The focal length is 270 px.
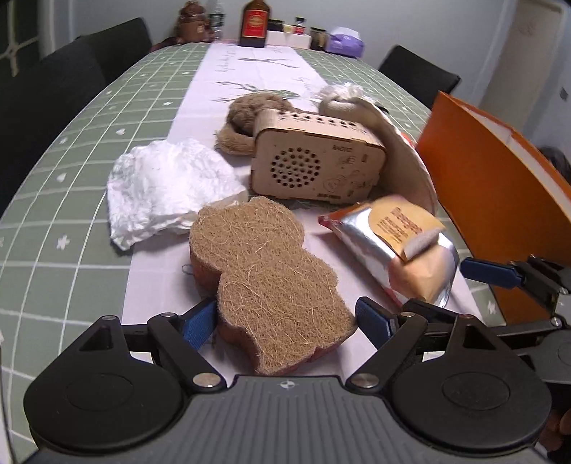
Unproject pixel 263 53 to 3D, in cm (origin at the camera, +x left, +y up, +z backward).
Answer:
(6.9, 54.3, -68.9)

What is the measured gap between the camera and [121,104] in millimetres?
352

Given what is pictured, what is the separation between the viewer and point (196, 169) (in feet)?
0.767

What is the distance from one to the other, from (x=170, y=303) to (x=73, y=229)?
123mm

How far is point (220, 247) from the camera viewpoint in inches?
6.11

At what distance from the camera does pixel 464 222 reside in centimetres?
26.0

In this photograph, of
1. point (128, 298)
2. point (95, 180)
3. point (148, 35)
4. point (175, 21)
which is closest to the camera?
point (128, 298)

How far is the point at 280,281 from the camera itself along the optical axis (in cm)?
14.1

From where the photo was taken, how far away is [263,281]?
141mm

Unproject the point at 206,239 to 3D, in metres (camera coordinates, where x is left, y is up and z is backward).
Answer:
(0.048, -0.005, -0.158)

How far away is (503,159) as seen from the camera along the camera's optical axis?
198 millimetres

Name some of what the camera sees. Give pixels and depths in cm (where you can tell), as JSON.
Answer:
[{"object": "brown plush", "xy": [250, 116]}, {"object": "white crumpled cloth", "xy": [167, 188], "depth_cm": 20.4}, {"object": "wooden radio box", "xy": [315, 159], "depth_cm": 21.6}, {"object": "bear-shaped brown scrub sponge", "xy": [264, 278], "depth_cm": 14.2}]

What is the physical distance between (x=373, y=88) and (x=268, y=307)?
67.8cm

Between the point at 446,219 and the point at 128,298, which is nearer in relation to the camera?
the point at 128,298

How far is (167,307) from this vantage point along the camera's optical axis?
0.531 ft

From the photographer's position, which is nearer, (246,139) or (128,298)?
(128,298)

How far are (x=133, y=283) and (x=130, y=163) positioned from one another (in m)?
0.123

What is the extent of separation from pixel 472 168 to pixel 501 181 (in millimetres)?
44
